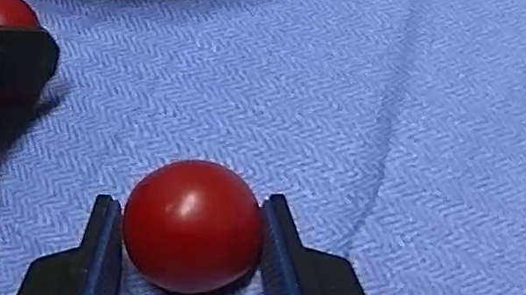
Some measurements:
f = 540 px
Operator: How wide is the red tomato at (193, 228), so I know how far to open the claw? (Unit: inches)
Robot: About 1.1 in.
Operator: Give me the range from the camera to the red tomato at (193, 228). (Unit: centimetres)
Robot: It's about 10.4 cm away.
